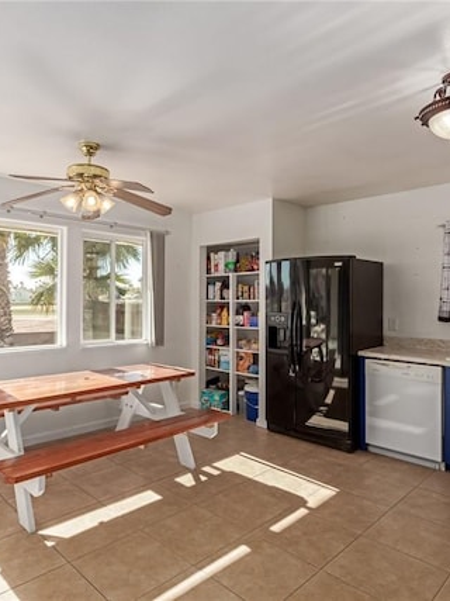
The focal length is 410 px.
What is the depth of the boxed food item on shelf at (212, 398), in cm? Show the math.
Endpoints: (200, 399), (228, 399)
Physical size ≈ 34.4 cm
Apparent size = 228 − 200 = 28 px
Depth = focal length × physical size / apparent size = 410 × 34.4 / 28 = 503.7 cm
